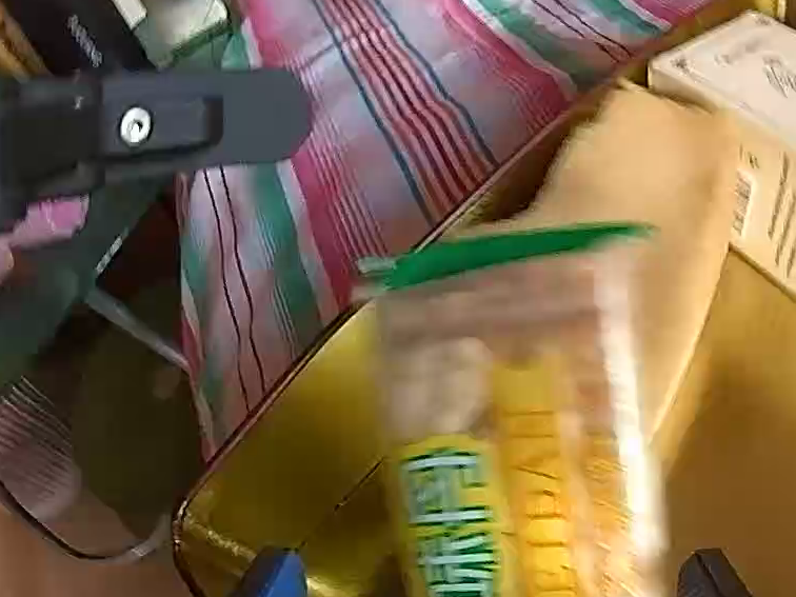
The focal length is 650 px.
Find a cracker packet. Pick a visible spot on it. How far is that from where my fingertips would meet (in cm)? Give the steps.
Where the fingertips would meet: at (493, 562), depth ≈ 12.9 cm
Cracker packet: at (519, 461), depth ≈ 12.3 cm
Forward = object depth - fingertip depth = 12.3 - 12.9 = -0.6 cm
Right of the fingertips ≈ 0.5 cm
Down from the fingertips ≈ -2.2 cm
Straight-line distance = √(forward² + right² + down²) = √((-0.6)² + 0.5² + (-2.2)²) = 2.3 cm
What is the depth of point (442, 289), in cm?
13.1
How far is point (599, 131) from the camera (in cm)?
15.4
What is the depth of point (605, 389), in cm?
12.3
